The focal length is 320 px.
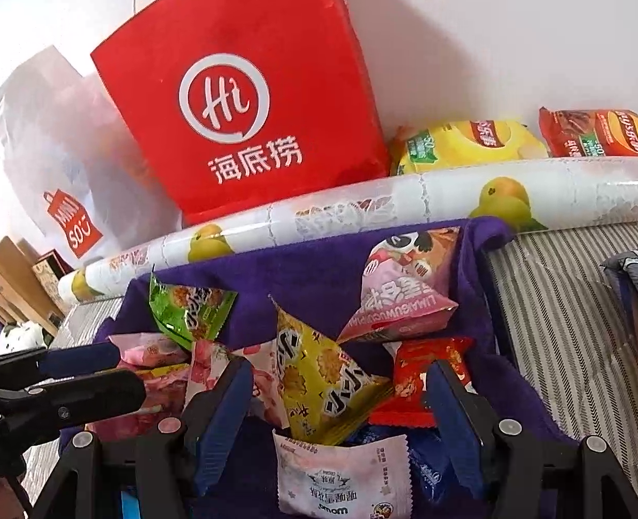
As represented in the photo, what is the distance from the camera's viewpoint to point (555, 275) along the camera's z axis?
19.3 centimetres

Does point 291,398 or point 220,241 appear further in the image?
point 220,241

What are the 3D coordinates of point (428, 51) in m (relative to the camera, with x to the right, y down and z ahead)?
(0.111, -0.226, 0.273)

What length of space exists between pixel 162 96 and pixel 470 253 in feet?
0.923

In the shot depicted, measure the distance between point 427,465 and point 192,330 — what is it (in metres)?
0.196

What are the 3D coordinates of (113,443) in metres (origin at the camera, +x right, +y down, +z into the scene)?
(-0.061, 0.051, 0.066)

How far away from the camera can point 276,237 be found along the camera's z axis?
0.836 ft

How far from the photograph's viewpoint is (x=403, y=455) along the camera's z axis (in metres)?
0.118

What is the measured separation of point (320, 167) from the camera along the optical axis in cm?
27.1

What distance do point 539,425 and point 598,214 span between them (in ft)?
0.640

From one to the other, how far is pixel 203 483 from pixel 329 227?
0.201 metres

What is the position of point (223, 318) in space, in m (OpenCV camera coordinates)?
(-0.082, 0.049, 0.261)

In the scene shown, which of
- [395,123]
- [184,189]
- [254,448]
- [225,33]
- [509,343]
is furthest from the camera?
[395,123]

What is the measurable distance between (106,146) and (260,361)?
29.3cm

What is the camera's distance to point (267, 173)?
283 mm

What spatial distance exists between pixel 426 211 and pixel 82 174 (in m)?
0.347

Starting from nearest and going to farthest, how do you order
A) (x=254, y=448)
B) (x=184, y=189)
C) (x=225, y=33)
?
(x=254, y=448), (x=225, y=33), (x=184, y=189)

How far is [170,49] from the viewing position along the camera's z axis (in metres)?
0.201

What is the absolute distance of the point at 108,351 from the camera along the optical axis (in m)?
0.167

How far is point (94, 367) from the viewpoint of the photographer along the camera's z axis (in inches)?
6.20

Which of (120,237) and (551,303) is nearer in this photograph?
(551,303)

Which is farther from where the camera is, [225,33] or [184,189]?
[184,189]

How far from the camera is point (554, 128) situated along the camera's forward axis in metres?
0.256
